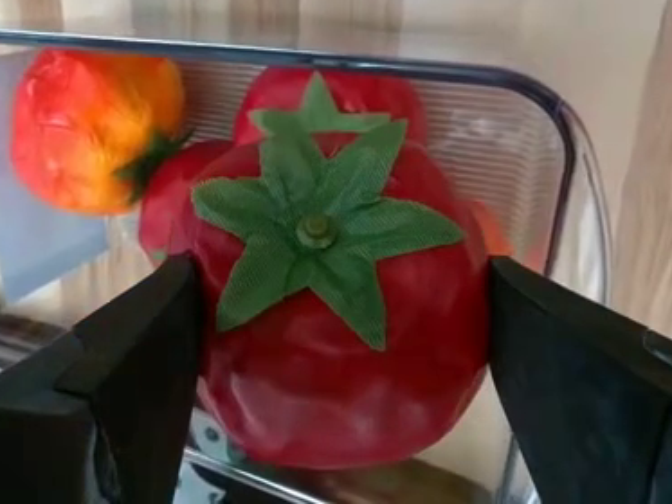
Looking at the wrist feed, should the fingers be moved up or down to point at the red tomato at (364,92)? Move up in the image.
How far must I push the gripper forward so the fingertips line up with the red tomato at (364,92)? Roughly 8.0 cm ahead of the tips.
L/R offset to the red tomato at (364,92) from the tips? Maybe 1.3 cm right.
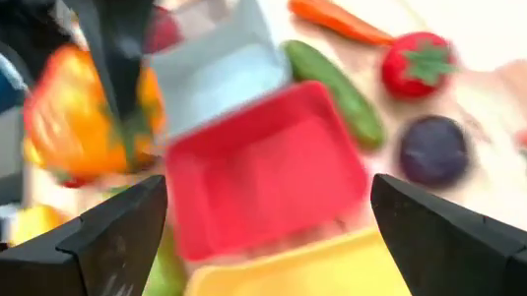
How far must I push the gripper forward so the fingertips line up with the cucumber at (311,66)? Roughly 25.4 cm ahead of the tips.
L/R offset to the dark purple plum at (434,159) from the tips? Maybe 14.8 cm right.
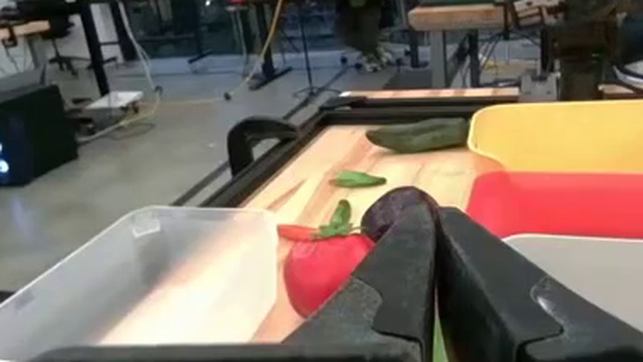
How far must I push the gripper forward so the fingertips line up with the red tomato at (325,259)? Roughly 21.1 cm ahead of the tips.
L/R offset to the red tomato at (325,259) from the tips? Maybe 4.7 cm left.
